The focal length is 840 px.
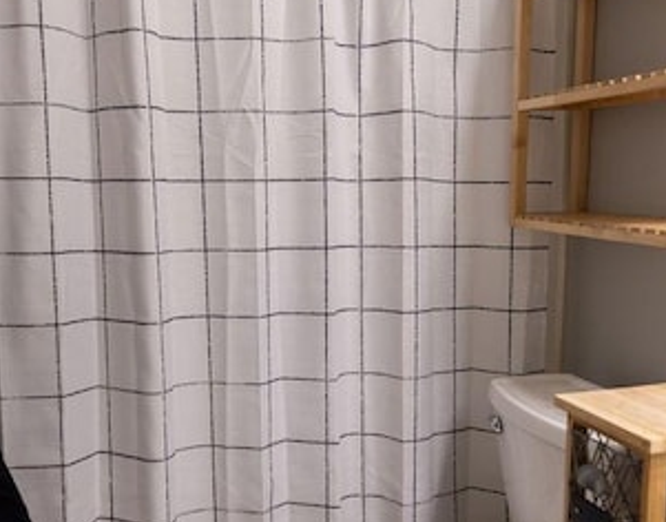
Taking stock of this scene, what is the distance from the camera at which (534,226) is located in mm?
1754

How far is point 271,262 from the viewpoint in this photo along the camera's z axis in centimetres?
188

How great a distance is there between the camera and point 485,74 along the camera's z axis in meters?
1.90

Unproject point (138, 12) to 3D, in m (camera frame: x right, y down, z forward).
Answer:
(-0.38, -0.49, 1.76)

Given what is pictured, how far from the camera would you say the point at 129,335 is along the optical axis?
1840 mm

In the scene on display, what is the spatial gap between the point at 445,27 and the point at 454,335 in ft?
2.30

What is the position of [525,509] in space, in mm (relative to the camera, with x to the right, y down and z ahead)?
(388, 502, 1635)

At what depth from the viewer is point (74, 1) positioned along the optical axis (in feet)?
5.84

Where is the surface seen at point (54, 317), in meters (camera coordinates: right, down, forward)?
(-0.57, 0.12, 1.80)

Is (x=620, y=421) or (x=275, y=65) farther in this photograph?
(x=275, y=65)

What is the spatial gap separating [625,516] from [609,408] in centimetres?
15

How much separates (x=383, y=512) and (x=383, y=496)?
0.04 metres

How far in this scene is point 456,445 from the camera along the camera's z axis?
2014 millimetres

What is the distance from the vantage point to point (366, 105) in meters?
1.89

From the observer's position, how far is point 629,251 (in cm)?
170

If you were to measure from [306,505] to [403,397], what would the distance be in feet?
1.13

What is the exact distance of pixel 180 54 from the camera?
72.1 inches

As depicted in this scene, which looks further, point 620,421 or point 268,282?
point 268,282

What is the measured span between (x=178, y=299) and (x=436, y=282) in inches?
22.9

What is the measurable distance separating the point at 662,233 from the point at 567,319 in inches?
28.1

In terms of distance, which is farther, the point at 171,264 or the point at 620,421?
the point at 171,264
